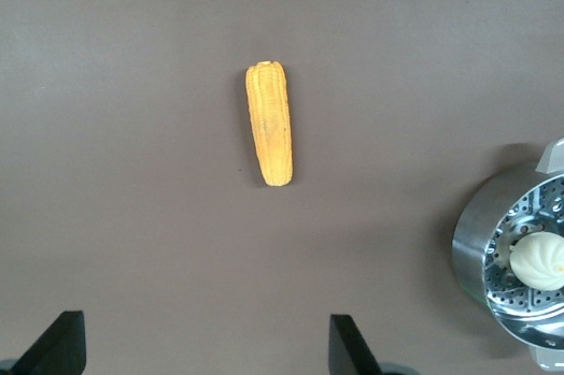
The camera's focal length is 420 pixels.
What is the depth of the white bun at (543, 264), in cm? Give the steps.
Physical size ≈ 7.9 cm
Endpoints: (543, 231), (543, 290)
Size in the image = 290 - 231 = 59 px
Distance from the camera = focal length * physical size / size in the image = 420 * 7.9 / 59 = 56.2 cm
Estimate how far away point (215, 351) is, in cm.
61.1
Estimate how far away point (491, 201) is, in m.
0.533
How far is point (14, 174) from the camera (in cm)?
56.2
